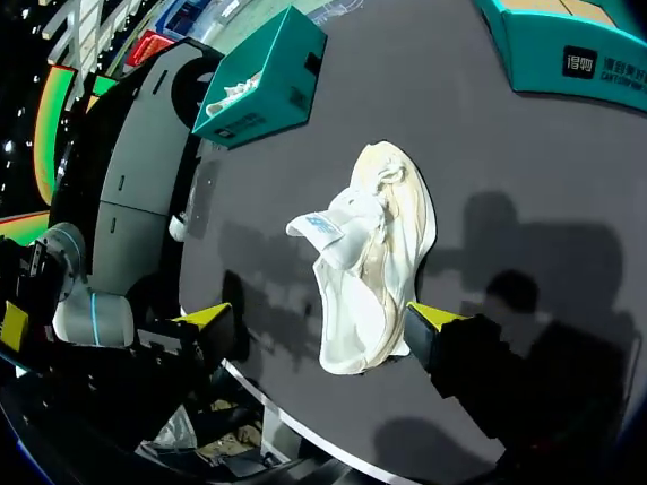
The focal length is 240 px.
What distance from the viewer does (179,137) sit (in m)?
2.079

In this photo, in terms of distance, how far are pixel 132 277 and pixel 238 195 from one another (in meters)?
2.245

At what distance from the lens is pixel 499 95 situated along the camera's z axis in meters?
0.218

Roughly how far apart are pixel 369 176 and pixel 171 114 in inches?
106.34

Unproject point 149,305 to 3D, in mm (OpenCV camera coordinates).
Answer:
(-1886, 744, 2063)

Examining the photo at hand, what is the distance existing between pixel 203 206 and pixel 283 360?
0.602 metres

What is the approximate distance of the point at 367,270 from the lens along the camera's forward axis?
0.720 ft

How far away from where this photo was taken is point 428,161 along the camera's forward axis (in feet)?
0.960

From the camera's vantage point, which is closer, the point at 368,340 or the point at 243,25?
the point at 368,340

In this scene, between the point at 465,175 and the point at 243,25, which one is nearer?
the point at 465,175

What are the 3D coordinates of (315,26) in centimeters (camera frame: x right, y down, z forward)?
(-1.9, -53.8, 41.9)

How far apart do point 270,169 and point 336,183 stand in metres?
0.202

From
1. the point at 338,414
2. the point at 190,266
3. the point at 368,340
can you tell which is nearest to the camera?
the point at 368,340

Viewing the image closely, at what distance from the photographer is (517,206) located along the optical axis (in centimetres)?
21.2

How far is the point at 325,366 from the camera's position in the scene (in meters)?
0.223

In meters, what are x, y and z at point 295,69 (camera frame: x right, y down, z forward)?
(-0.057, -0.360, 0.405)

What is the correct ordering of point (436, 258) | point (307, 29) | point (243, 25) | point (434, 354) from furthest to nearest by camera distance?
point (243, 25)
point (307, 29)
point (436, 258)
point (434, 354)

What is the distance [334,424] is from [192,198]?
0.915m

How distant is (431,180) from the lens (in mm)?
289

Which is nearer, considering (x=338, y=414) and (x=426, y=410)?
(x=426, y=410)

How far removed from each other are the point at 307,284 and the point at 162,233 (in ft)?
7.862

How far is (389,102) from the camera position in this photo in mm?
336

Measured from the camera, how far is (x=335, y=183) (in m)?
0.396
